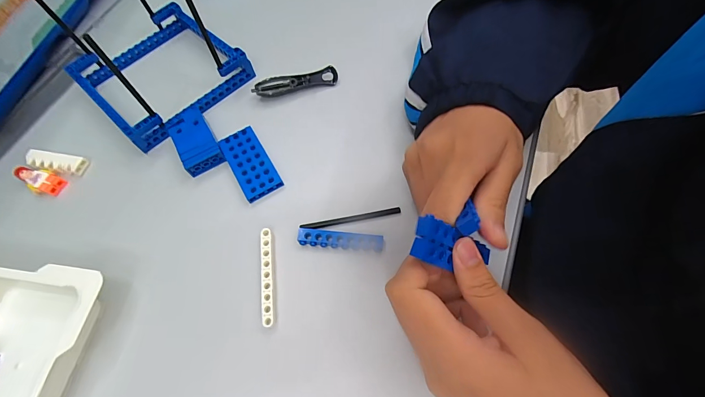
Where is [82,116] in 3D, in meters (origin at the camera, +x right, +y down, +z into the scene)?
(-0.275, -0.084, 0.346)

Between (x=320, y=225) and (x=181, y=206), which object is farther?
(x=181, y=206)

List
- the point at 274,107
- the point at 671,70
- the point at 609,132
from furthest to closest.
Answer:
the point at 274,107
the point at 609,132
the point at 671,70

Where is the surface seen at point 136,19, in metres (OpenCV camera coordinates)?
(-0.249, -0.206, 0.391)

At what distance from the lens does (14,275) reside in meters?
0.232

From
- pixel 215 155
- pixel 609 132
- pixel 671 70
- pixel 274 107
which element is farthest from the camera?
pixel 274 107

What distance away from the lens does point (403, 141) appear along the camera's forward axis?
0.296 meters

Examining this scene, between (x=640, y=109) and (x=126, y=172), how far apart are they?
39.6 cm

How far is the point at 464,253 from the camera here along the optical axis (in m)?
0.175

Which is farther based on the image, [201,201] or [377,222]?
[201,201]

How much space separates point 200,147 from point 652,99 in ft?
1.050

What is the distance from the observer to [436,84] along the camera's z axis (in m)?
0.247

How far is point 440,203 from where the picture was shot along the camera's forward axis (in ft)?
0.609

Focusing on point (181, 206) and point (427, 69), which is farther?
point (181, 206)

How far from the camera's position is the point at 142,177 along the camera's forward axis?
302mm

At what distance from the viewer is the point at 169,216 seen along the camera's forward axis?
285 millimetres

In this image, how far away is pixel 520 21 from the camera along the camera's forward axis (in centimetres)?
26.7

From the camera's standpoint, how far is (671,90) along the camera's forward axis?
195 millimetres

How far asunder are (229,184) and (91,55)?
0.207 meters

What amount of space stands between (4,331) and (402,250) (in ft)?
0.966

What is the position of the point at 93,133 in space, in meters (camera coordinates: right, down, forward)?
(-0.255, -0.064, 0.334)

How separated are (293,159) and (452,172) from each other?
15.1 centimetres

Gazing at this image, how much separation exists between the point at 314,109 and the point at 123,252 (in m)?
0.199
